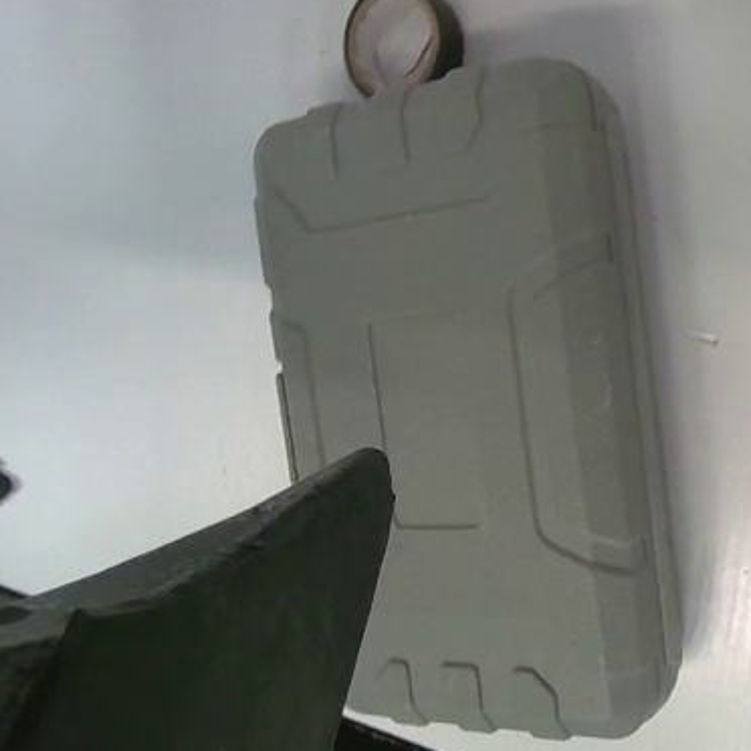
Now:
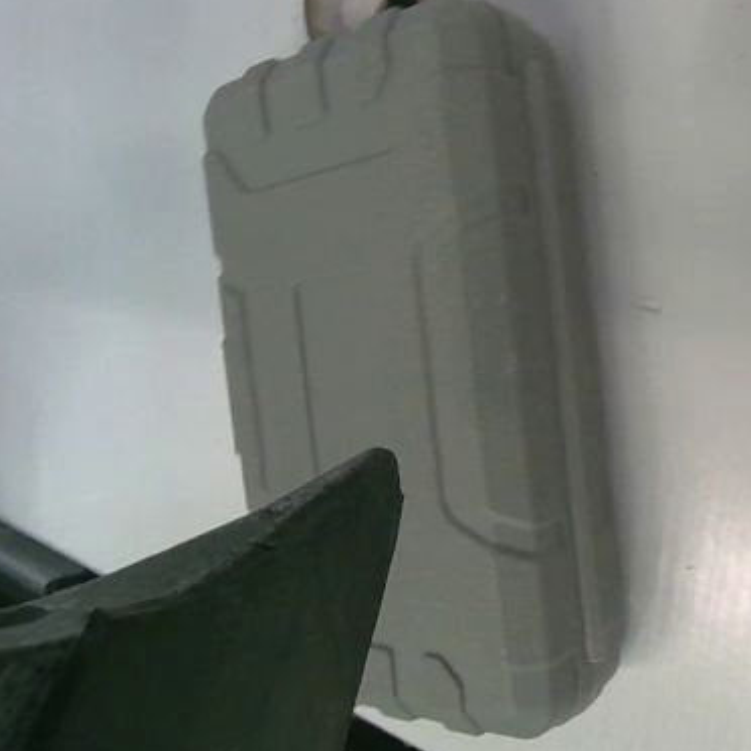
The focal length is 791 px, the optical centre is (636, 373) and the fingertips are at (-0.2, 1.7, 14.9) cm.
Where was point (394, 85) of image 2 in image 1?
[488, 139]
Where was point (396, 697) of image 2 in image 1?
[482, 711]
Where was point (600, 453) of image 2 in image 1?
[664, 472]
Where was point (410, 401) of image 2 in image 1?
[501, 432]
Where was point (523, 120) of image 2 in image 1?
[607, 172]
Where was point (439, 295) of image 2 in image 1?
[534, 335]
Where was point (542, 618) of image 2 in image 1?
[635, 627]
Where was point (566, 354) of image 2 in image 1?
[643, 385]
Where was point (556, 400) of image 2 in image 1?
[638, 428]
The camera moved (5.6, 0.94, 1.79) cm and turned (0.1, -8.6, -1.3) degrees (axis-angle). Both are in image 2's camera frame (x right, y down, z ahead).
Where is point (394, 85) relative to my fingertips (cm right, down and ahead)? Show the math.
Same point in image 1: (488, 139)
Lens distortion: small
Corrected for the turn = (488, 139) rotated by (-0.1, 8.6, 1.3) degrees = (614, 142)
Disparity in x = 614 - 394 = 220 px
Pixels from centre = 614 - 636 = -22 px
Depth = (focal length * move right - pixels from centre * move ahead) / disparity = (791 * 5.6 - (-22) * 1.79) / 220 = (4429.6 - (-39.38)) / 220 = 4468.98 / 220 = 20.3 cm
Right of the camera = (x - centre x) * depth / focal length = (394 - 636) * 20.3 / 791 = -6.2 cm
Down from the camera = (y - centre y) * depth / focal length = (85 - 373) * 20.3 / 791 = -7.4 cm
Offset = (right, down, depth) - fingertips = (-6.2, -7.4, 20.3) - (-0.2, 1.7, 14.9) = (-6.0, -9.1, 5.4) cm
Is that point where the fingertips would close? no
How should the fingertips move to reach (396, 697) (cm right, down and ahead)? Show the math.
Same point in image 1: (482, 711)
Lens distortion: small
Corrected for the turn = (482, 711) rotated by (-0.1, 8.6, 1.3) degrees = (595, 704)
Disparity in x = 595 - 396 = 199 px
Pixels from centre = 595 - 636 = -41 px
Depth = (focal length * move right - pixels from centre * move ahead) / disparity = (791 * 5.6 - (-41) * 1.79) / 199 = (4429.6 - (-73.39)) / 199 = 4502.99 / 199 = 22.6 cm
Right of the camera = (x - centre x) * depth / focal length = (396 - 636) * 22.6 / 791 = -6.9 cm
Down from the camera = (y - centre y) * depth / focal length = (697 - 373) * 22.6 / 791 = 9.3 cm
Offset = (right, down, depth) - fingertips = (-6.9, 9.3, 22.6) - (-0.2, 1.7, 14.9) = (-6.7, 7.6, 7.7) cm
Is that point where the fingertips would close? no
